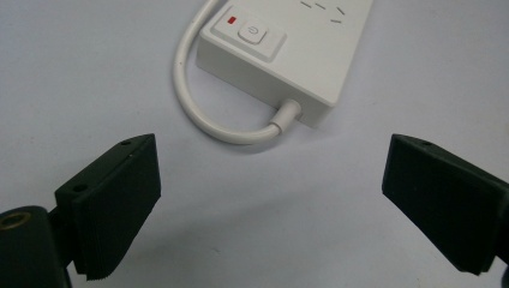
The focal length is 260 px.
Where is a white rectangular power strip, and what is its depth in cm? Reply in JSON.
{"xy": [277, 45], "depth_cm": 15.1}
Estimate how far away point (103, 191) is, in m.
0.063
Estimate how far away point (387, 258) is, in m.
0.139
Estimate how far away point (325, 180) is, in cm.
15.0
